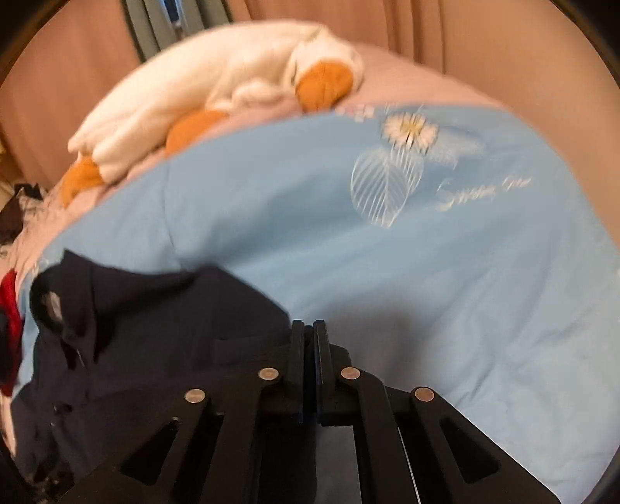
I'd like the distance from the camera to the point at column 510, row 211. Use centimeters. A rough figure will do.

Approx. 20 centimeters.

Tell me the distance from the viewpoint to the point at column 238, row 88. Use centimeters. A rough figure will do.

Approx. 26 centimeters.

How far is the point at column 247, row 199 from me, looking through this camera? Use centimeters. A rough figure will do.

Approx. 20 centimeters.

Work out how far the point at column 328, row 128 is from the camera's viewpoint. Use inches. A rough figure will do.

Approx. 9 inches.

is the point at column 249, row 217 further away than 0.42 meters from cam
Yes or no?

No.

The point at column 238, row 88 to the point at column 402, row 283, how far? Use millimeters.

Approx. 333 millimeters.

